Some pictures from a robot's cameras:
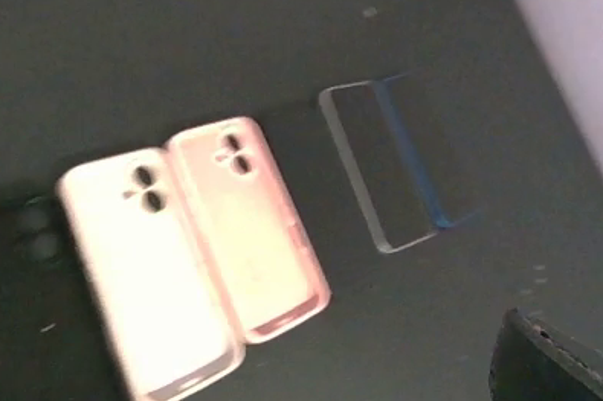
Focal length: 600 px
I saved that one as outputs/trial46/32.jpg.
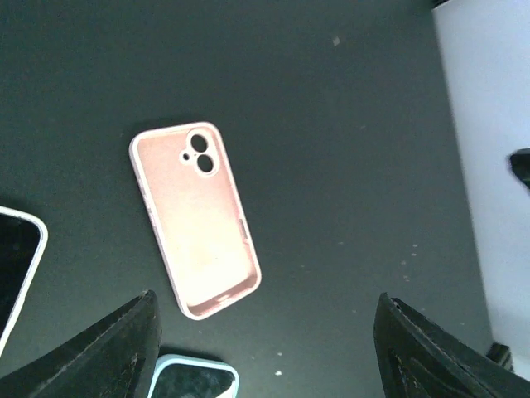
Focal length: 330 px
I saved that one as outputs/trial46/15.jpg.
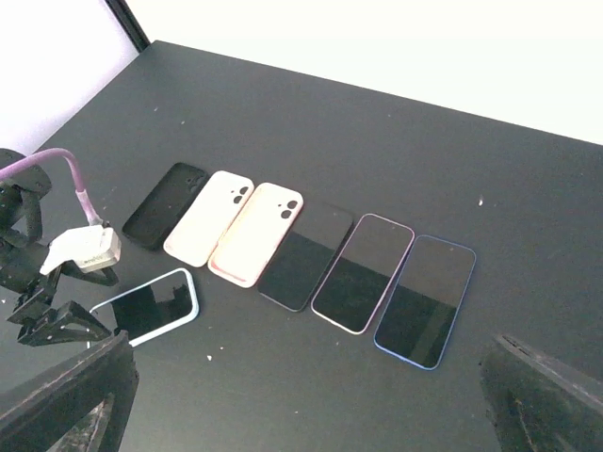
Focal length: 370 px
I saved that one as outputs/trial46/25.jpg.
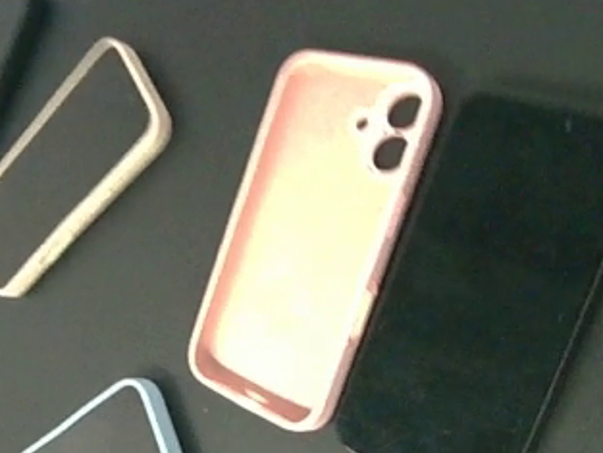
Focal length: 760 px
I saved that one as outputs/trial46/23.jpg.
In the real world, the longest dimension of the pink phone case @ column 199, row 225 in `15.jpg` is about 6.0 in.
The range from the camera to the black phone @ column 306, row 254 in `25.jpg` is 18.6 in.
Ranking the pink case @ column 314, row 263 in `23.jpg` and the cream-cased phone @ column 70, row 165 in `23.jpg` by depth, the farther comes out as the cream-cased phone.
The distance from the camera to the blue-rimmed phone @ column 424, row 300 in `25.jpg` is 16.3 in.
